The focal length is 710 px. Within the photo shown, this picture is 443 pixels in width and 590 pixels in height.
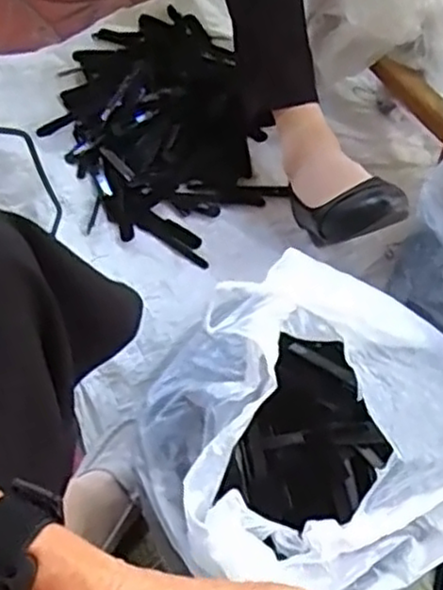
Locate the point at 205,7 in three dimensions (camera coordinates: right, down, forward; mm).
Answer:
(-20, -402, 985)

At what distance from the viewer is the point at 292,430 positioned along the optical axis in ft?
2.00

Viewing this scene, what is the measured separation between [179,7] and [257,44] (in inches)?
7.85

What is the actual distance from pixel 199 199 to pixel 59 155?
0.17 meters

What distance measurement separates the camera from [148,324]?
0.77 metres

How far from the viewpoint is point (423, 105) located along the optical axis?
0.82 meters

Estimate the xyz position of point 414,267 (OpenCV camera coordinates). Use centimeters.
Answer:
(19.3, -2.8, 68.8)

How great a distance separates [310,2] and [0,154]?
41.5 cm

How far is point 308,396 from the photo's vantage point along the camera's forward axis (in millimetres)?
611

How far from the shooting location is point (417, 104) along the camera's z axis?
32.49 inches

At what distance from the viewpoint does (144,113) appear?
0.88m

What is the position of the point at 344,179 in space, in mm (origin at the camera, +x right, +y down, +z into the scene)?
(136, -126, 760)

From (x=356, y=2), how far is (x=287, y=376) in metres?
0.40

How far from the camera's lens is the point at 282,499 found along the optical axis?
0.59 metres

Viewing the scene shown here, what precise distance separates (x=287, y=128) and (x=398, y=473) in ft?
1.37

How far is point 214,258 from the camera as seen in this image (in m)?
0.83

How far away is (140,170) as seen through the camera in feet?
2.85
